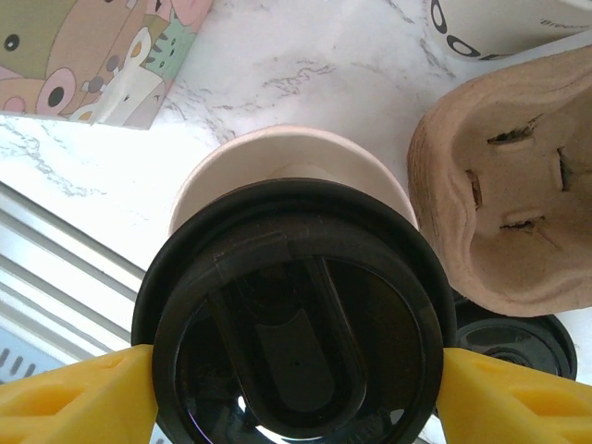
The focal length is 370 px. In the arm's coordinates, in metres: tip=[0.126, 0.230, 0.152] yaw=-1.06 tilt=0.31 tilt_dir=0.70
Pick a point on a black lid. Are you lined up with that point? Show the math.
Black lid: pixel (296, 324)
Where the gripper would land: (297, 363)
Gap right in the picture ~ 0.001 m
Gap up in the picture ~ 0.013 m
Picture right, in the arm's axes = (cos(yaw), sin(yaw)) = (cos(-1.06), sin(-1.06)) = (0.489, -0.872)
Picture up, in the arm's axes = (-sin(yaw), cos(yaw)) = (0.872, 0.489)
Move = gap right * picture right + gap up * picture up = 0.001 * (0.489, -0.872) + 0.013 * (0.872, 0.489) = (0.012, 0.005) m
Target = tip + move = (0.126, 0.230) + (0.012, 0.005) = (0.138, 0.235) m
Length of the move = sqrt(0.012**2 + 0.005**2) = 0.013 m
Lined up (within 0.02 m)? 0.013 < 0.02, so yes
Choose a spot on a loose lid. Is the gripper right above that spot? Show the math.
Loose lid: pixel (518, 338)
Where the gripper would land: (297, 363)
Gap right in the picture ~ 0.111 m
Gap up in the picture ~ -0.038 m (measured in the arm's xy plane; from this camera angle, the point appears above the landing spot)
Picture right, in the arm's axes = (cos(yaw), sin(yaw)) = (cos(-1.06), sin(-1.06)) = (0.489, -0.872)
Picture up, in the arm's axes = (-sin(yaw), cos(yaw)) = (0.872, 0.489)
Move = gap right * picture right + gap up * picture up = 0.111 * (0.489, -0.872) + (-0.038) * (0.872, 0.489) = (0.021, -0.115) m
Target = tip + move = (0.126, 0.230) + (0.021, -0.115) = (0.147, 0.115) m
Length of the move = sqrt(0.021**2 + (-0.115)**2) = 0.117 m
Lined up (within 0.02 m)? 0.117 >= 0.02, so no
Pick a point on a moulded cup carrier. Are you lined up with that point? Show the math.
Moulded cup carrier: pixel (518, 204)
Where the gripper would land: (297, 363)
Gap right in the picture ~ 0.108 m
Gap up in the picture ~ 0.033 m
Picture right, in the arm's axes = (cos(yaw), sin(yaw)) = (cos(-1.06), sin(-1.06)) = (0.489, -0.872)
Picture up, in the arm's axes = (-sin(yaw), cos(yaw)) = (0.872, 0.489)
Move = gap right * picture right + gap up * picture up = 0.108 * (0.489, -0.872) + 0.033 * (0.872, 0.489) = (0.082, -0.078) m
Target = tip + move = (0.126, 0.230) + (0.082, -0.078) = (0.208, 0.152) m
Length of the move = sqrt(0.082**2 + (-0.078)**2) = 0.113 m
Lined up (within 0.02 m)? 0.113 >= 0.02, so no
